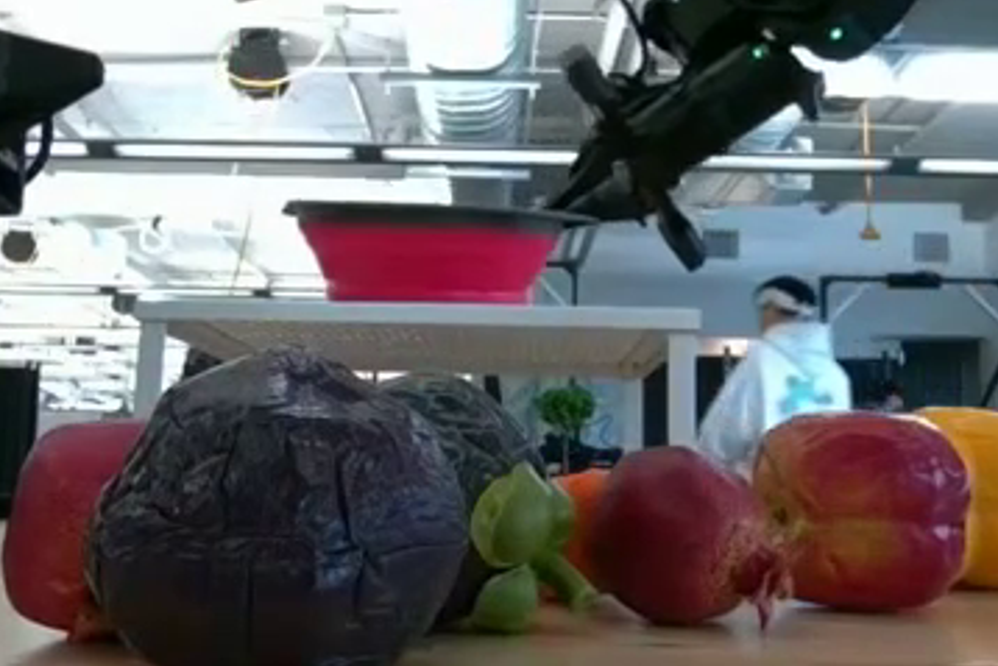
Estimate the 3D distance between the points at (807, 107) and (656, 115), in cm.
10.2
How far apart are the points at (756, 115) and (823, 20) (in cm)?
7.5
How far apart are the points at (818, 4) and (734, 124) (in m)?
0.09
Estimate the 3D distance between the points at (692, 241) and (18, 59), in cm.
45.8
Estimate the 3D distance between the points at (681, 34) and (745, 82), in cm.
7.2
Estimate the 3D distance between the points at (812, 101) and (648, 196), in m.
0.13
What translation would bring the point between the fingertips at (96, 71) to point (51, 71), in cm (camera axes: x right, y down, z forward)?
-1.5, 0.3, -0.9
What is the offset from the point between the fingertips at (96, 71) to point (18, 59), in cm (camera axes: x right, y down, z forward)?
-2.8, 0.0, -1.3
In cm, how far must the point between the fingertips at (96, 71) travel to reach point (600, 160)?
35.4
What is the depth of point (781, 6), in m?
0.60
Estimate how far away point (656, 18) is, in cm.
69.0
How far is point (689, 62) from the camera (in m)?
0.68
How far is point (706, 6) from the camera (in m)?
0.66
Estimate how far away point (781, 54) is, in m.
0.62
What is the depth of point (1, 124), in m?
0.40
